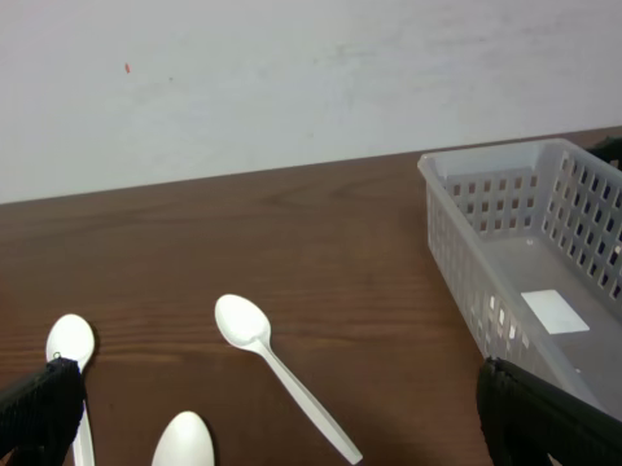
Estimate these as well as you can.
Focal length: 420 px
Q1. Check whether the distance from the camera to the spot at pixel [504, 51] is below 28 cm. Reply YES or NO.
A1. NO

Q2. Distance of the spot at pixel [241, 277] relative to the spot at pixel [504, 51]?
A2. 42 cm

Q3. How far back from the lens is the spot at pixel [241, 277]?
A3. 39 cm

